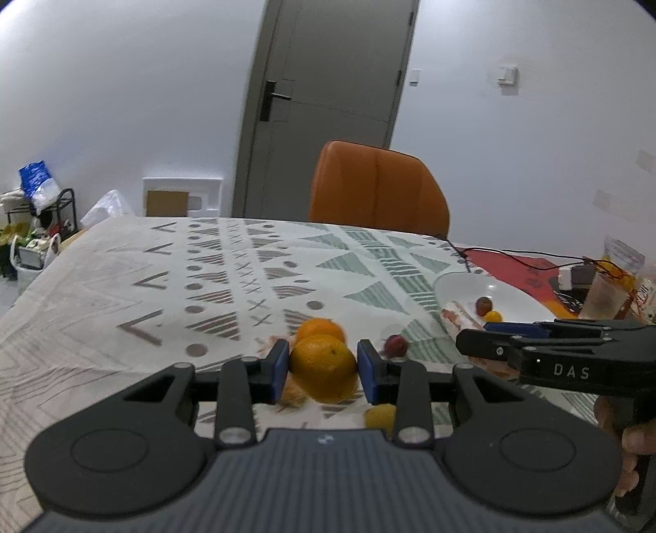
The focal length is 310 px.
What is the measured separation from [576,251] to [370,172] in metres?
0.69

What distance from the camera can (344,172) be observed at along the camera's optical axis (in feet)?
2.52

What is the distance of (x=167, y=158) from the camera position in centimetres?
139.1

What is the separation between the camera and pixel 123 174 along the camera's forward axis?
133.7cm

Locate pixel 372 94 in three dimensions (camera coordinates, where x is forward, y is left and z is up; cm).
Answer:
(153.9, -27.4, 104.5)

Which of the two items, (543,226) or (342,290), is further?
(543,226)

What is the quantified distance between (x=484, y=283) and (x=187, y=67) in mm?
1631

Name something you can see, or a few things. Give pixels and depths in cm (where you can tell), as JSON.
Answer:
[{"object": "patterned tablecloth", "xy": [172, 287], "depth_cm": 29.5}, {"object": "dark red fruit", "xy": [396, 345], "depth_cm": 26.5}, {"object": "small yellow fruit", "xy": [379, 416], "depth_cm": 18.6}, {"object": "orange chair", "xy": [377, 189], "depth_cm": 86.0}, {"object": "red mat", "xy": [517, 267], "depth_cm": 62.3}, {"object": "plastic cup", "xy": [603, 299]}]

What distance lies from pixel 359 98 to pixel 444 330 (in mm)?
1616

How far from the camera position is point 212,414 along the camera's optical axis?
18.3 cm

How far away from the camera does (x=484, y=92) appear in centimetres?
98.7

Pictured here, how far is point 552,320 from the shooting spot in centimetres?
32.7

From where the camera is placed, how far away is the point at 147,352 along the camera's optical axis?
21.2cm

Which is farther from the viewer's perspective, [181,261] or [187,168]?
[187,168]

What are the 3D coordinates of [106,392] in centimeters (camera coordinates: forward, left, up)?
(16.6, 15.8, -8.6)

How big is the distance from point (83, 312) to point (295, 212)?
159.3cm

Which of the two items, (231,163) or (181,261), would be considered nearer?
(181,261)

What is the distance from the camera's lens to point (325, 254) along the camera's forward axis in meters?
0.44
